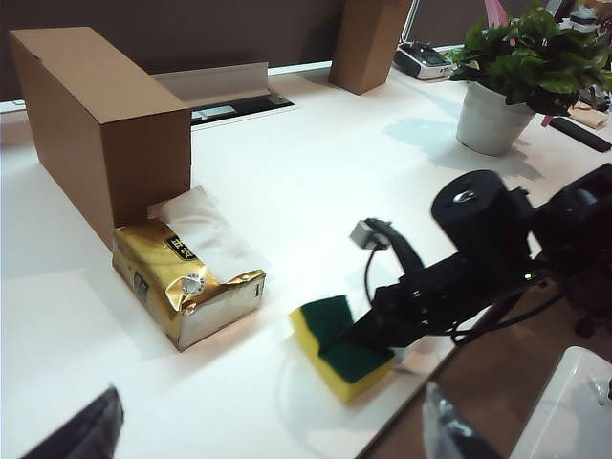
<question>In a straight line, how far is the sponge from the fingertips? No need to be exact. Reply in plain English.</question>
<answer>I estimate 338 millimetres.</answer>
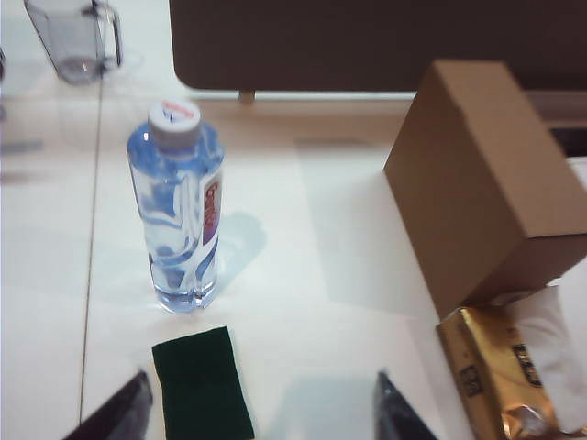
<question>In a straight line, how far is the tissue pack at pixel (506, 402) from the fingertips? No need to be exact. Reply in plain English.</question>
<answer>I estimate 366 millimetres.</answer>
